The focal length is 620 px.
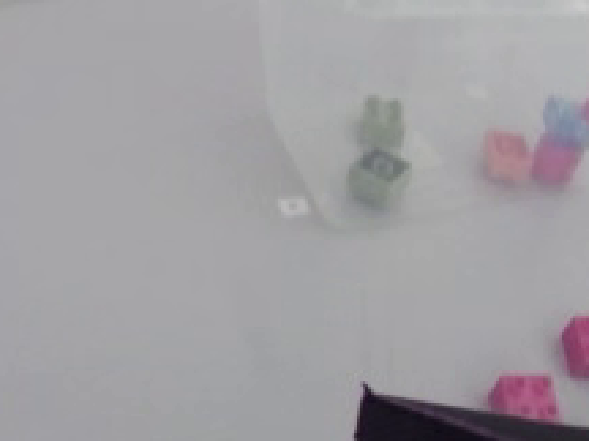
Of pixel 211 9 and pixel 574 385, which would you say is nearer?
pixel 574 385

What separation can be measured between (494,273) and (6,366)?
297 millimetres

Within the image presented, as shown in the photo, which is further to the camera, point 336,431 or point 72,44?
point 72,44

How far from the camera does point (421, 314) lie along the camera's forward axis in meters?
0.35

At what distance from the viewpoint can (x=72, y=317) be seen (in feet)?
1.07

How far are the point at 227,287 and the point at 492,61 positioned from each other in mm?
197

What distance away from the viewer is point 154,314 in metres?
0.33

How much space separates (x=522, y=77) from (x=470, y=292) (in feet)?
0.43

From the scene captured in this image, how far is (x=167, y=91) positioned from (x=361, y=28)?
247 mm

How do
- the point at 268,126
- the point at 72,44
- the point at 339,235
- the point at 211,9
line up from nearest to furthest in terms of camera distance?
1. the point at 339,235
2. the point at 268,126
3. the point at 72,44
4. the point at 211,9

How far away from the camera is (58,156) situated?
0.42 metres

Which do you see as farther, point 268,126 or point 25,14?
point 25,14

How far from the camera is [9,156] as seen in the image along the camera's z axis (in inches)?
16.38

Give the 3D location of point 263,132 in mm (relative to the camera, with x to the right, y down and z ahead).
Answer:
(-22, -66, 459)

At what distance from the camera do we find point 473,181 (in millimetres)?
419

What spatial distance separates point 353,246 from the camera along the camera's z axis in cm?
38.5

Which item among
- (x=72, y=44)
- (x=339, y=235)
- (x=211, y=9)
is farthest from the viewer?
(x=211, y=9)

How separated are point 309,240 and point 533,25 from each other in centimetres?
18.6

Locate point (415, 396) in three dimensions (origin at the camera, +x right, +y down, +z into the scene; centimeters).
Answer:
(6.7, 9.1, 31.5)

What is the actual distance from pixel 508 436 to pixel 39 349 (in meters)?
0.29

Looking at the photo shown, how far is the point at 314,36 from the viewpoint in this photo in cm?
32.0

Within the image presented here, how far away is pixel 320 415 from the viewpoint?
11.88 inches

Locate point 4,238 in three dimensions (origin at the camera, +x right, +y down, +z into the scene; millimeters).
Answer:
(-183, 10, 361)
